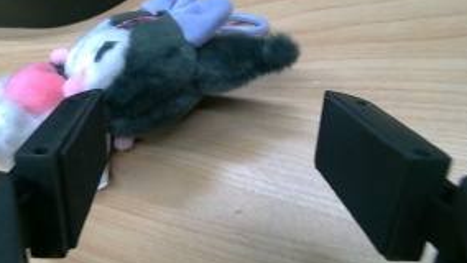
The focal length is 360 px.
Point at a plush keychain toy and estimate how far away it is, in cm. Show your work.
Position in the image: (181, 50)
Opposite edges: (100, 24), (154, 129)
Size in pixels = √((154 − 100)² + (129 − 24)²) = 118 px
True size ≈ 5.1 cm
Distance = focal length × true size ÷ size in pixels = 360 × 5.1 ÷ 118 = 15.6 cm
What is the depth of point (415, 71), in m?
0.157
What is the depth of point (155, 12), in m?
0.163
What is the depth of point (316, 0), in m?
0.202
